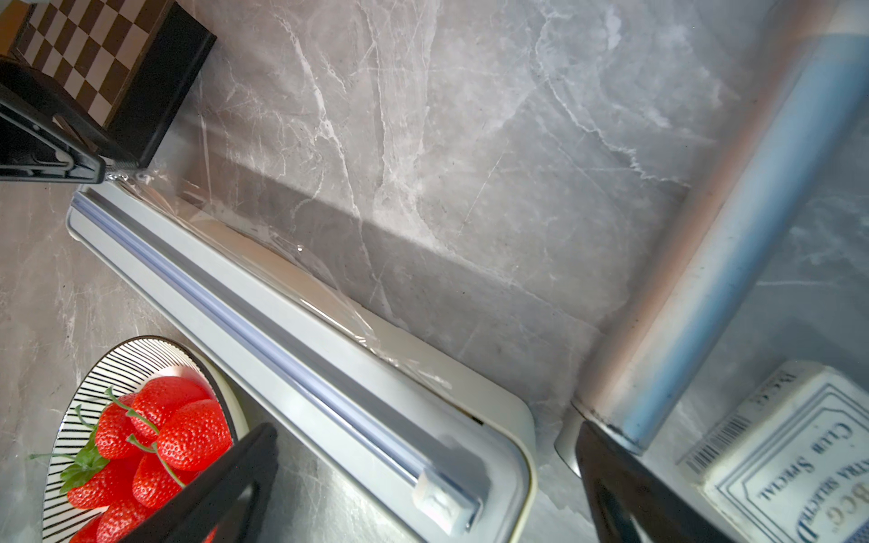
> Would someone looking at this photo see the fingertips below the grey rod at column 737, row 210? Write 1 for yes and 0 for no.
1
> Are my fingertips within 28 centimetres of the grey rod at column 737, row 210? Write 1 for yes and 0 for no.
1
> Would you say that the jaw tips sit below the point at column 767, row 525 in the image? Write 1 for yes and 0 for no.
0
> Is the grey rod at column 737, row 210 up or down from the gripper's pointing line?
up
